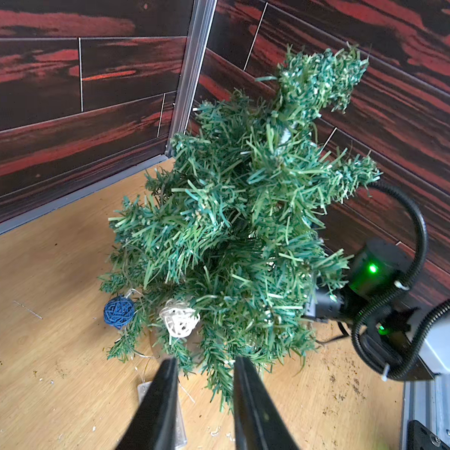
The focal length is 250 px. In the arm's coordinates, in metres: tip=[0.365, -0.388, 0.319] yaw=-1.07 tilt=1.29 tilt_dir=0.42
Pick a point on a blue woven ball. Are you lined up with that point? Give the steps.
Blue woven ball: at (119, 310)
Spot straight below the gripper: below the image
Gap right in the image ~ -0.043 m
Gap up in the image ~ 0.096 m
Image right, in the arm's axes = (cos(yaw), sin(yaw)) = (cos(-1.07), sin(-1.07)) = (0.480, -0.877)
Image up, in the arm's axes = (-sin(yaw), cos(yaw)) = (0.877, 0.480)
Move = gap right * image right + gap up * image up = -0.043 * (0.480, -0.877) + 0.096 * (0.877, 0.480) = (0.064, 0.084) m
Target = tip + move = (0.365, -0.388) + (0.064, 0.084) = (0.429, -0.304) m
Distance to move = sqrt(0.064**2 + 0.084**2) = 0.106 m
Lined up (within 0.02 m)? 0.106 >= 0.02, so no
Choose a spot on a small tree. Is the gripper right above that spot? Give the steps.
Small tree: at (219, 244)
Spot straight below the gripper: below the image
Gap right in the image ~ 0.026 m
Gap up in the image ~ 0.101 m
Image right, in the arm's axes = (cos(yaw), sin(yaw)) = (cos(-1.07), sin(-1.07)) = (0.480, -0.877)
Image up, in the arm's axes = (-sin(yaw), cos(yaw)) = (0.877, 0.480)
Move = gap right * image right + gap up * image up = 0.026 * (0.480, -0.877) + 0.101 * (0.877, 0.480) = (0.101, 0.026) m
Target = tip + move = (0.365, -0.388) + (0.101, 0.026) = (0.466, -0.362) m
Distance to move = sqrt(0.101**2 + 0.026**2) = 0.104 m
Lined up (within 0.02 m)? 0.104 >= 0.02, so no
